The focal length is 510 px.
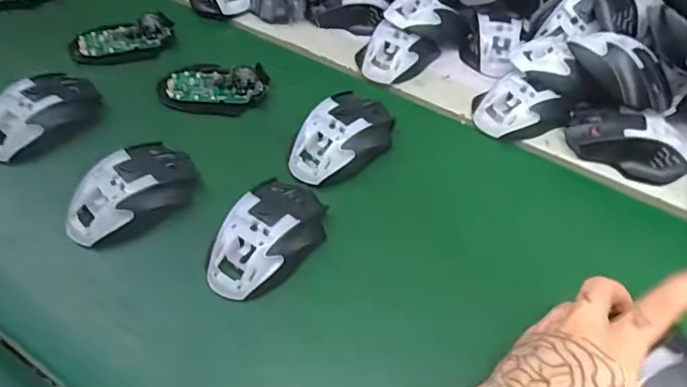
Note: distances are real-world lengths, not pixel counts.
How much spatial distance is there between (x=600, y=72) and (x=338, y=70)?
265 mm

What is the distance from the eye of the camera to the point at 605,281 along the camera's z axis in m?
0.342

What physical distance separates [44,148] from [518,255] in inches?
18.75

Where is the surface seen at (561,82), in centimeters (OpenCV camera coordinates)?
(21.5, -10.9, 50.5)

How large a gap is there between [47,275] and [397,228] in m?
0.308

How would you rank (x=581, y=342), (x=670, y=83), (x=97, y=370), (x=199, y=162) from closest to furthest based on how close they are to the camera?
(x=581, y=342) → (x=97, y=370) → (x=199, y=162) → (x=670, y=83)

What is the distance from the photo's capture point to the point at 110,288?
41.2 centimetres

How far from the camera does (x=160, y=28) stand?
59.7 cm

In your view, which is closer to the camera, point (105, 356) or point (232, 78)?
point (105, 356)

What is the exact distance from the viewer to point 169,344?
39.4cm

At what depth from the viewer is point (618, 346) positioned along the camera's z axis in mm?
289

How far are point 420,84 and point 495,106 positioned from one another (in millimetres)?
89

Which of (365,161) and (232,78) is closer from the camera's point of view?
(365,161)

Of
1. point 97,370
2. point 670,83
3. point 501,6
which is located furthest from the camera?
point 501,6

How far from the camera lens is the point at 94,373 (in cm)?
36.2

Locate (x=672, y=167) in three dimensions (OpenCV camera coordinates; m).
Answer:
(0.298, -0.023, 0.463)

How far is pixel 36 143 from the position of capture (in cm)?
49.0

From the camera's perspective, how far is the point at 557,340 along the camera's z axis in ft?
0.992

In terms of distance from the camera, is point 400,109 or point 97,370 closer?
point 97,370

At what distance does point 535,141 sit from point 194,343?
1.199 feet

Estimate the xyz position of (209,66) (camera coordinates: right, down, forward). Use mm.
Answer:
(-148, -140, 565)

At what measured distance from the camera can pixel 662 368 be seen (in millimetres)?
306

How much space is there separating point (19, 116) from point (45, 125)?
0.075 ft
